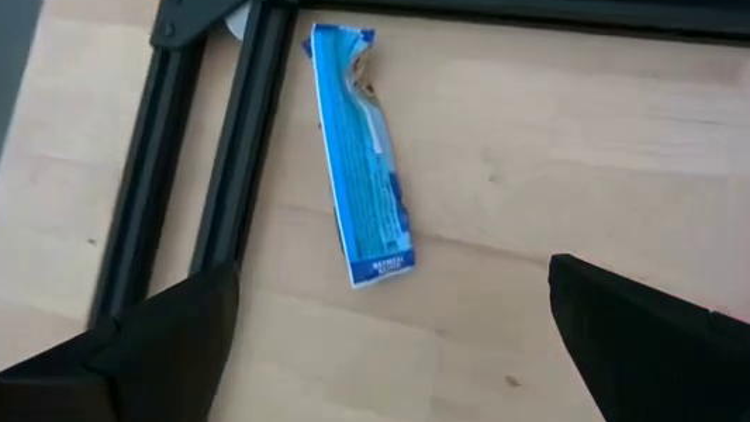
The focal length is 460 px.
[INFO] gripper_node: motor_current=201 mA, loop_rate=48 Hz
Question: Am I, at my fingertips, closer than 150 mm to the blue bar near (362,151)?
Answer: Yes.

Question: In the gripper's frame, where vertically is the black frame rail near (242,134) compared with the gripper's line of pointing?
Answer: Move 1 mm up.

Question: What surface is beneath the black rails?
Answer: A light wooden surface.

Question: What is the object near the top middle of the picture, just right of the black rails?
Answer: It is a blue snack bar wrapper with a crinkled upper end.

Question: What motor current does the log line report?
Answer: 201 mA

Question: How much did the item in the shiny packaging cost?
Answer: I can't tell from the photo.

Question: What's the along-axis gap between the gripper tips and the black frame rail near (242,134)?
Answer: About 143 mm along the axis.

